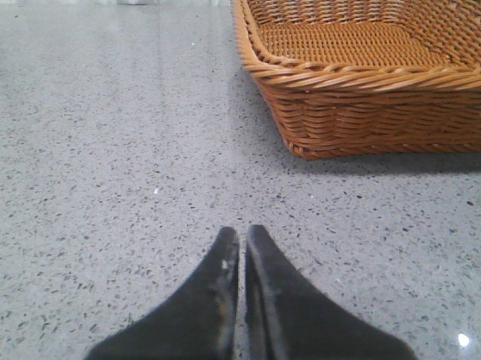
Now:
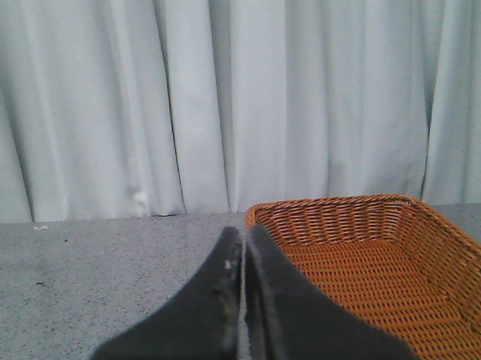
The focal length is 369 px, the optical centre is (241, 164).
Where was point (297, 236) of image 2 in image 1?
[287, 14]
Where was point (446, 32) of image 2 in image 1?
out of view
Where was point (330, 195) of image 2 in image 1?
out of view
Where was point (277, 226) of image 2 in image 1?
[266, 4]
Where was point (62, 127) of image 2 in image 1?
out of view
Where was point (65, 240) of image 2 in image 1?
[16, 17]
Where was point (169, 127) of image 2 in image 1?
out of view
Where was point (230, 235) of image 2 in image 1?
on the gripper
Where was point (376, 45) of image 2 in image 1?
out of view
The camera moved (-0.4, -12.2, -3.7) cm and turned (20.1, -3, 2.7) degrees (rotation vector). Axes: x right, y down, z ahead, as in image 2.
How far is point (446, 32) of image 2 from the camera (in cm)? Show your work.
Match in image 1: out of view, so can't triangulate
Depth by eye ≈ 59.2 cm
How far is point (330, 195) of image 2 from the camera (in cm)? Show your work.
Match in image 1: out of view, so can't triangulate
Depth by eye ≈ 69.6 cm
